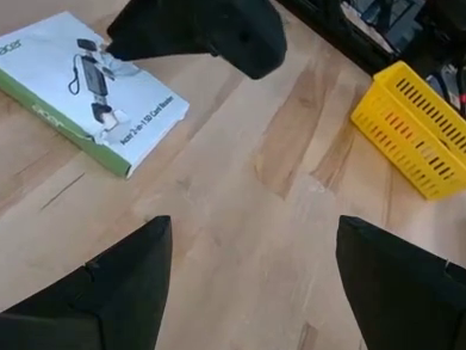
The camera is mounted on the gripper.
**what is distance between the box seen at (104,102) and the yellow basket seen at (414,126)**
About 30.2 cm.

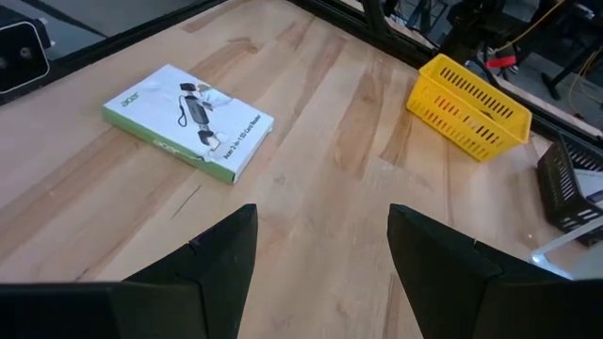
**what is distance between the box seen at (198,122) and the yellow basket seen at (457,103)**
About 30.6 cm.

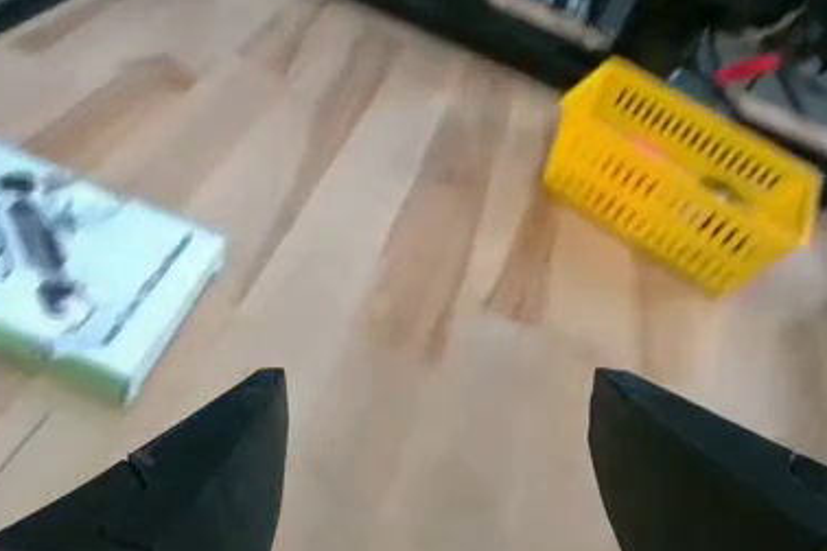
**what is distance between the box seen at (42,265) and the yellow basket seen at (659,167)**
About 30.7 cm.

